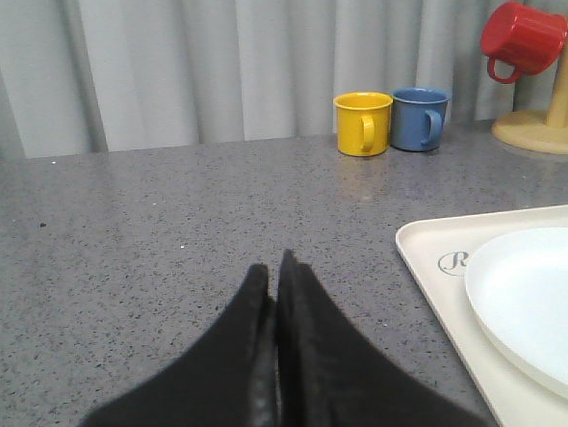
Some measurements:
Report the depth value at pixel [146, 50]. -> The z-distance from the camera to pixel [146, 50] is 627 millimetres.
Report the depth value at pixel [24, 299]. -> The z-distance from the camera to pixel [24, 299] is 397 millimetres.
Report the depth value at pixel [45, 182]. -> The z-distance from the camera to pixel [45, 182] is 609 millimetres.
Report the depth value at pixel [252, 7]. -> The z-distance from the camera to pixel [252, 7] is 619 millimetres.
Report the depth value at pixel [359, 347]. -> The z-distance from the camera to pixel [359, 347] is 80 millimetres.
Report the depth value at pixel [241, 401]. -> The z-distance from the camera to pixel [241, 401] is 63 millimetres.
